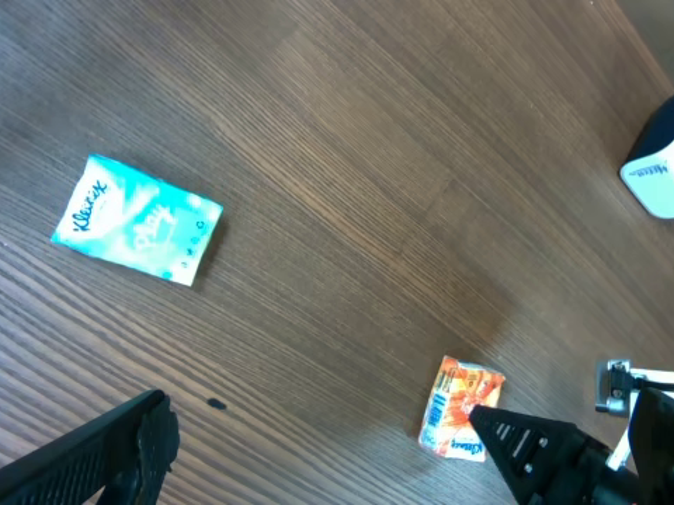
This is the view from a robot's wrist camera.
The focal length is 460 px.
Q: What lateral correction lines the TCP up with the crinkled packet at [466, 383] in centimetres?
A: right 4.9
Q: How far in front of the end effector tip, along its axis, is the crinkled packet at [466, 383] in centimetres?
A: 20.5
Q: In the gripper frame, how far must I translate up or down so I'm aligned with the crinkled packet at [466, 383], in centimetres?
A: down 17.6
